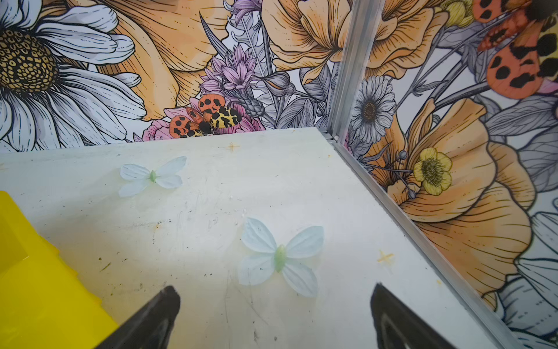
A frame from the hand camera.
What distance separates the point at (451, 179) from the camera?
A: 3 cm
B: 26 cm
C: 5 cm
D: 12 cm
B: 26 cm

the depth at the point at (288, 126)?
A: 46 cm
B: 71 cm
A: 46 cm

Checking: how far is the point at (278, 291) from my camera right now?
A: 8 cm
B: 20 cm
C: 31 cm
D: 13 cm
B: 20 cm

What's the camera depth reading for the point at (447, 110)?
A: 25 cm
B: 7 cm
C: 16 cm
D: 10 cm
A: 25 cm

